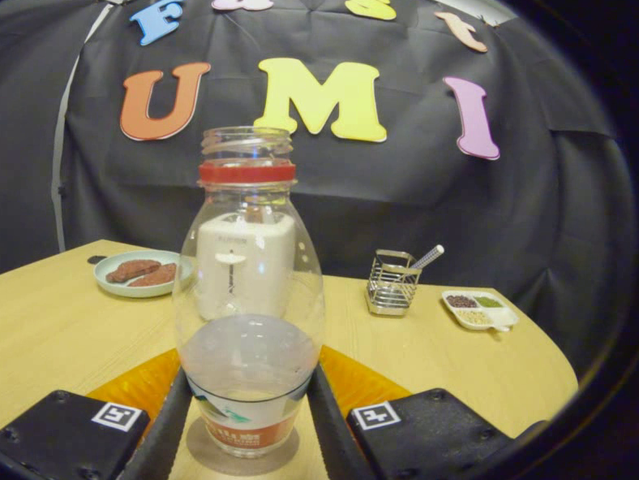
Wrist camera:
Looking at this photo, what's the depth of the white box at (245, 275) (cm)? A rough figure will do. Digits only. 9
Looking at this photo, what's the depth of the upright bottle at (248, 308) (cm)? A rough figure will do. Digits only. 9
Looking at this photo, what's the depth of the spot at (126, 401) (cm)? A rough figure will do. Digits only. 6
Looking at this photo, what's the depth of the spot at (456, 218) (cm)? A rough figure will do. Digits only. 66
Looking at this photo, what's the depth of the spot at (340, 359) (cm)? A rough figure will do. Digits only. 13
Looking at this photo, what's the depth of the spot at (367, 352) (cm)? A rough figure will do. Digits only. 34
